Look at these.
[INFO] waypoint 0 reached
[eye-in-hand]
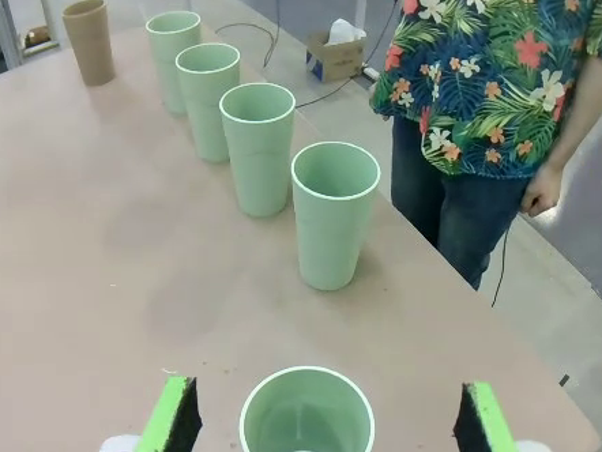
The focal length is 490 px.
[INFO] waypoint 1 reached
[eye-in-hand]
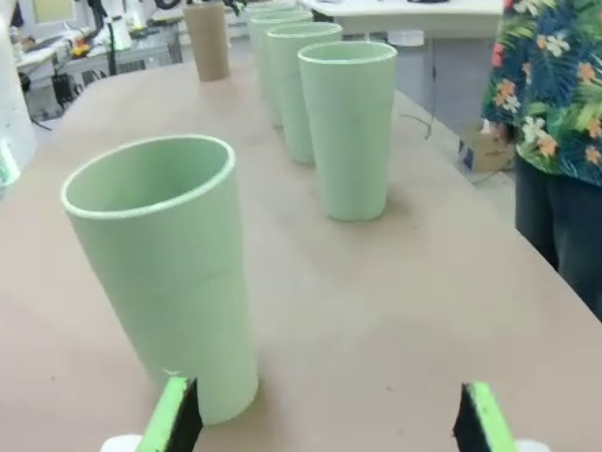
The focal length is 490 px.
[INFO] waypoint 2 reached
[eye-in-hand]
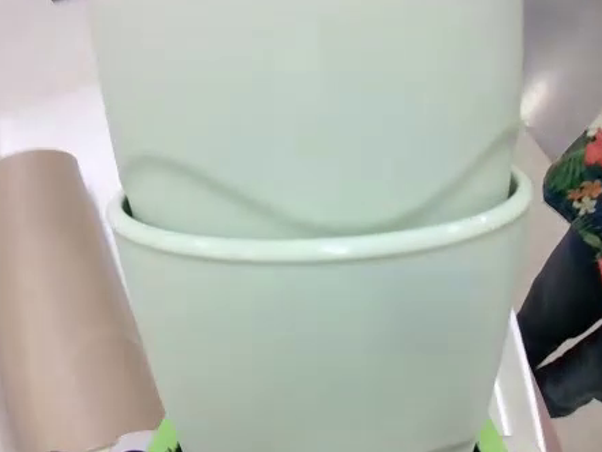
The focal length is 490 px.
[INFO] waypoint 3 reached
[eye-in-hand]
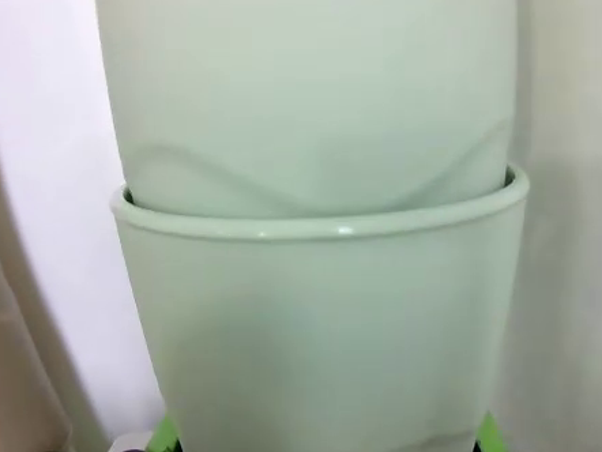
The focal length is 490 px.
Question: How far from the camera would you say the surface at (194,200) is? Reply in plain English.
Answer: From the lens, the surface at (194,200) is about 64 mm away.

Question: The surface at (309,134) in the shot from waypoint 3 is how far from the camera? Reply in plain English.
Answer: The surface at (309,134) in the shot from waypoint 3 sits 58 mm from the camera.

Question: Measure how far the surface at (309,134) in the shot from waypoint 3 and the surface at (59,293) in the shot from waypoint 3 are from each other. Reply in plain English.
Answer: The 3D distance between the surface at (309,134) in the shot from waypoint 3 and the surface at (59,293) in the shot from waypoint 3 comes to 216 mm.

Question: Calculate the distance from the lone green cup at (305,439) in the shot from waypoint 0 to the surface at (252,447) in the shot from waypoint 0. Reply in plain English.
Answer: A straight line from the lone green cup at (305,439) in the shot from waypoint 0 to the surface at (252,447) in the shot from waypoint 0 would be 96 mm long.

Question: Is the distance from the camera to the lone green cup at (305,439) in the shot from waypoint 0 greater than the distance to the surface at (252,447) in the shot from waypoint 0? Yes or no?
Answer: Yes

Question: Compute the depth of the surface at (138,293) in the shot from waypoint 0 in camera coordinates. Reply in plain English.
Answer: The distance between the lens and the surface at (138,293) in the shot from waypoint 0 is 563 mm.

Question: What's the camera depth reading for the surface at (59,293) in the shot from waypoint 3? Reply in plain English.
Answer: The surface at (59,293) in the shot from waypoint 3 sits 228 mm from the camera.

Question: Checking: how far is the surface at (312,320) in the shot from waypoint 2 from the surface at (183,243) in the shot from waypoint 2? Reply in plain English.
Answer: The actual distance between the surface at (312,320) in the shot from waypoint 2 and the surface at (183,243) in the shot from waypoint 2 is close to 20 mm.

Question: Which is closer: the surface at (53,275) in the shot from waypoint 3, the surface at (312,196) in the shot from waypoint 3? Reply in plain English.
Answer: Of the surface at (53,275) in the shot from waypoint 3 and the surface at (312,196) in the shot from waypoint 3, the lower depth value goes to the surface at (312,196) in the shot from waypoint 3.

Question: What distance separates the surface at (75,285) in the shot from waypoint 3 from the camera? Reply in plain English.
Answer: The estimated depth of the surface at (75,285) in the shot from waypoint 3 from the camera is 230 mm.

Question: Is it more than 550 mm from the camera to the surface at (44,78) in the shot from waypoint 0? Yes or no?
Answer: Yes

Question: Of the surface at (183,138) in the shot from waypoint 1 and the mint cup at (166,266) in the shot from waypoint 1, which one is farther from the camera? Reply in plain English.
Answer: Between the mint cup at (166,266) in the shot from waypoint 1 and the surface at (183,138) in the shot from waypoint 1, the object deeper in the scene is the surface at (183,138) in the shot from waypoint 1.

